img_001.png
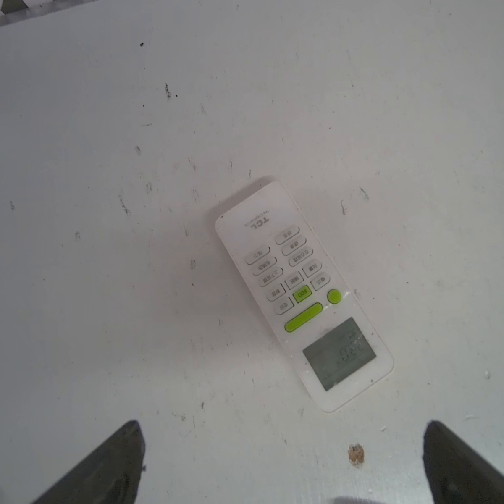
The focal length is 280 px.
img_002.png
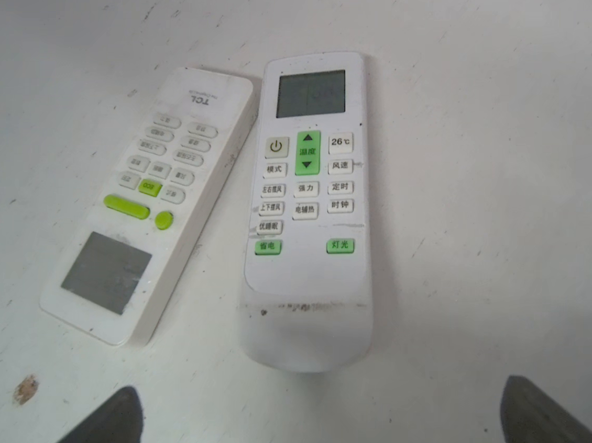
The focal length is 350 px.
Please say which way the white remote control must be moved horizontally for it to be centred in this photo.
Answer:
Right
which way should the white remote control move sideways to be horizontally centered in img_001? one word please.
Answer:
Left
